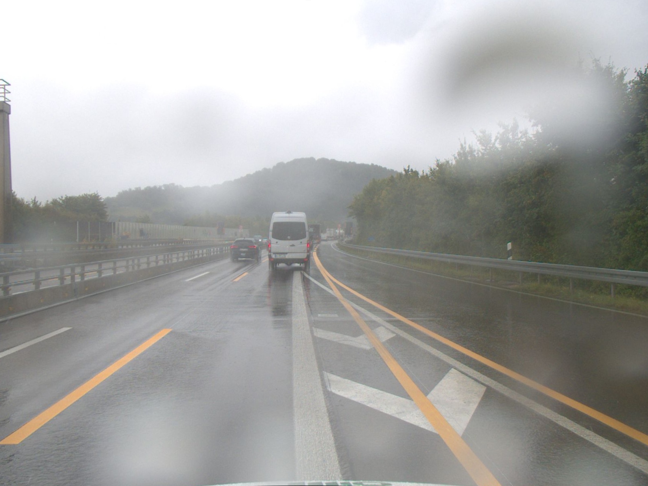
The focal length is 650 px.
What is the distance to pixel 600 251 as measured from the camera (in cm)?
2294

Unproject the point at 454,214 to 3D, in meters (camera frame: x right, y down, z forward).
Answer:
(8.11, -1.69, 41.04)

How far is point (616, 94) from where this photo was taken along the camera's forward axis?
22149mm

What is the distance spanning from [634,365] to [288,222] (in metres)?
15.4

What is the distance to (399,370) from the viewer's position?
770cm

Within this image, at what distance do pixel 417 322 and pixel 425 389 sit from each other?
5.34 m

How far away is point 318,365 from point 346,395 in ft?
5.10

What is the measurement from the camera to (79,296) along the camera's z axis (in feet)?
52.0

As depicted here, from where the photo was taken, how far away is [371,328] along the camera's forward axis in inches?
444

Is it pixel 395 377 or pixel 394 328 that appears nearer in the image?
pixel 395 377

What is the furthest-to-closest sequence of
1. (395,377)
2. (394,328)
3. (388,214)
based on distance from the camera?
(388,214), (394,328), (395,377)

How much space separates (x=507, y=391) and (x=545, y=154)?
23435mm

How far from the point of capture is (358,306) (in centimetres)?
1468

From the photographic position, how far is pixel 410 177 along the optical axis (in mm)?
59002

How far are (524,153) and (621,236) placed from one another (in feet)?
34.6

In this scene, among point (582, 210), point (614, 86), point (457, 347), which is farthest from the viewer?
point (614, 86)

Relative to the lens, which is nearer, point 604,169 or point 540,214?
point 604,169

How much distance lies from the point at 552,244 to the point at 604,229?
9.84 ft

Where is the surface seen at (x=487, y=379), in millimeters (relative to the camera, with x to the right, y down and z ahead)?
(1807, 1440, 7300)

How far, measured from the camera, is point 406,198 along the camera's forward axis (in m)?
55.8

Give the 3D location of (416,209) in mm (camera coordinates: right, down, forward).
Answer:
(7296, -2553, 52130)

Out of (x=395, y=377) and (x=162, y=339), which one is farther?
(x=162, y=339)

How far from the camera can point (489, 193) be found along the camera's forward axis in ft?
114
